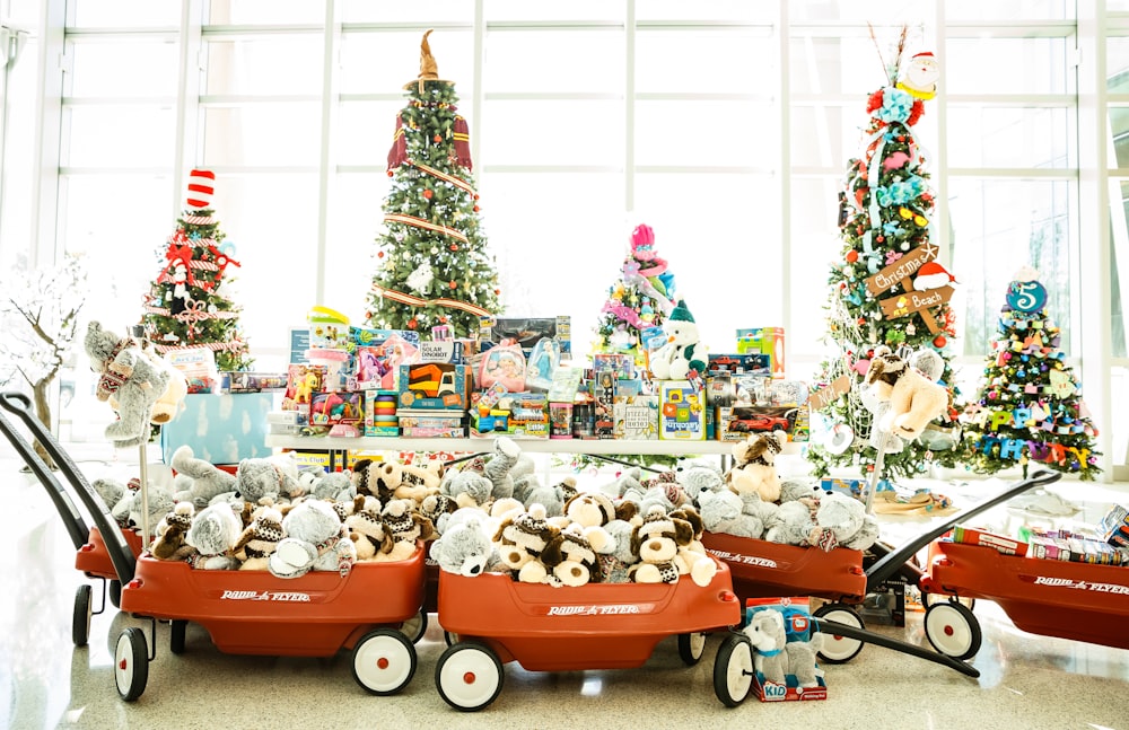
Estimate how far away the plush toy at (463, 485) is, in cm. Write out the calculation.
Endpoints: (441, 485), (492, 485)
Actual span ~ 17.1 cm
Span in pixels = 492 - 441 = 51 px
Focal length ~ 750 px
Distance = focal length * actual span / span in pixels = 750 * 17.1 / 51 = 251.5 cm
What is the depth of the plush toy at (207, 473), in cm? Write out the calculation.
Endpoints: (174, 452), (233, 491)
Actual span ~ 23.3 cm
Span in pixels = sqrt((233 - 174)**2 + (491 - 452)**2) = 71 px
Distance = focal length * actual span / span in pixels = 750 * 23.3 / 71 = 246.1 cm
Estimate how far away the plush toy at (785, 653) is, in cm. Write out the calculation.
Endpoints: (779, 610), (779, 687)
Actual span ~ 20.3 cm
Span in pixels = 687 - 610 = 77 px
Distance = focal length * actual span / span in pixels = 750 * 20.3 / 77 = 197.7 cm
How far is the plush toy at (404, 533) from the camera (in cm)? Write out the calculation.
Endpoints: (408, 499), (408, 558)
Actual span ~ 17.4 cm
Span in pixels = 558 - 499 = 59 px
Distance = focal length * actual span / span in pixels = 750 * 17.4 / 59 = 221.2 cm
